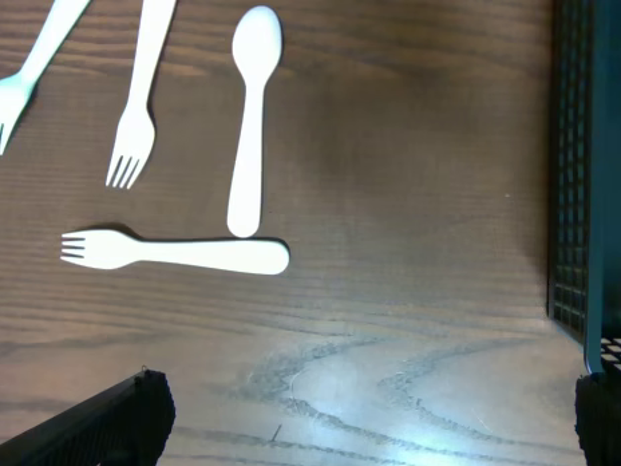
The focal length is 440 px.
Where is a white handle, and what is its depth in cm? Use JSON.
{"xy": [258, 256], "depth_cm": 30.0}
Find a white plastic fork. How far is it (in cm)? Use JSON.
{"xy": [137, 129], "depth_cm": 30.0}
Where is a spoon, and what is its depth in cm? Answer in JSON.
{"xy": [258, 40], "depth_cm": 29.9}
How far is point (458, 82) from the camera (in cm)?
30.1
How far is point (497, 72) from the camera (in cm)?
30.0
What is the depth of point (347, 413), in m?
0.301
